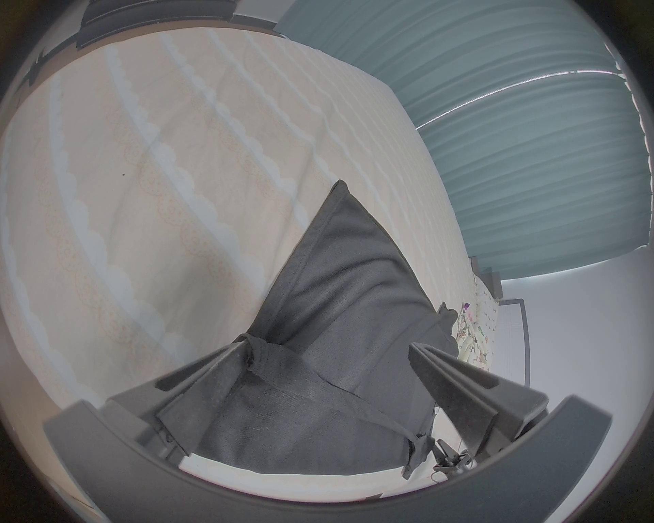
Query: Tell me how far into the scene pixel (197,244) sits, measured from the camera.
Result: approx. 106 mm
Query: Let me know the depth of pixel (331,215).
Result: approx. 197 mm
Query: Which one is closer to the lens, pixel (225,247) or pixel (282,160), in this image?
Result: pixel (225,247)
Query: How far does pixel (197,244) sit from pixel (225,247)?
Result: approx. 20 mm
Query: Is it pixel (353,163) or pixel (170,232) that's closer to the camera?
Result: pixel (170,232)
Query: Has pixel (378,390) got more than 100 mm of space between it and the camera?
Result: yes
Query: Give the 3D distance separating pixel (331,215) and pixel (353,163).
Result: approx. 131 mm
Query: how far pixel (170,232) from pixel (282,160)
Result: approx. 129 mm
